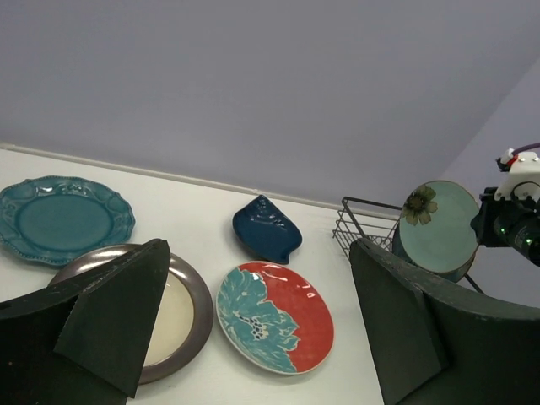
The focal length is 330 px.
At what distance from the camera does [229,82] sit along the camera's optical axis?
0.688 metres

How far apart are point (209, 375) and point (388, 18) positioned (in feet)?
2.445

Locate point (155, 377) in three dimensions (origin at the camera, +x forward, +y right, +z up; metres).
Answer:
(0.398, -0.142, -0.207)

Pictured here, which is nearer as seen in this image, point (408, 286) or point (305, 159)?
point (408, 286)

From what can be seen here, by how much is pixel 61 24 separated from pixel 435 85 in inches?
31.86

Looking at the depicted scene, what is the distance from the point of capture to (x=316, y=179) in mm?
922

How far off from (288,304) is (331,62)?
514mm

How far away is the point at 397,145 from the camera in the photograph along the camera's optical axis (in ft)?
3.000

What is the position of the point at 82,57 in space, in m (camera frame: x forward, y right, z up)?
(0.590, -0.344, 0.271)

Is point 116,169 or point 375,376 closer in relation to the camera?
point 375,376

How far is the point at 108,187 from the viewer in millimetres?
656

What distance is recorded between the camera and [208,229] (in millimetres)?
677

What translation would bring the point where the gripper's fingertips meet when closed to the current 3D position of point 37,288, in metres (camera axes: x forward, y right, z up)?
(0.296, -0.315, -0.094)

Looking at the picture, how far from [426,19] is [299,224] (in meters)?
0.533

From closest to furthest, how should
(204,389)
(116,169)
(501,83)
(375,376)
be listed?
(204,389)
(375,376)
(116,169)
(501,83)

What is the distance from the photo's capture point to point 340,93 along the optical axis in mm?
768

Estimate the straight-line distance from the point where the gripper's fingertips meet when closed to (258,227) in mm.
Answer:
580

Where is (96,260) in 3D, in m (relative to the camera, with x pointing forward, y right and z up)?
(0.481, -0.258, -0.078)

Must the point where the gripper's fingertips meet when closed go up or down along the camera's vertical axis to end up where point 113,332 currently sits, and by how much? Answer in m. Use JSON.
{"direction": "down", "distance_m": 0.022}

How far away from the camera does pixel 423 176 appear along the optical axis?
3.356ft

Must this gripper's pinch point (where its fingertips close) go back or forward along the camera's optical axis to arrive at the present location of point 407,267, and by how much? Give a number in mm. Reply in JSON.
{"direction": "back", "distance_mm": 43}

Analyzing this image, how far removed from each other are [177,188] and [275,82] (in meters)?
0.319

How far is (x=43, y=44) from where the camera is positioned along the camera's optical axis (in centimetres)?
56.3

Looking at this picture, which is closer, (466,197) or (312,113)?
(466,197)

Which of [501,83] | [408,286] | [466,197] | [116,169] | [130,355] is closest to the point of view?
[408,286]

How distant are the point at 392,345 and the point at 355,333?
0.561 m

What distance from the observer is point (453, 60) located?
0.783m
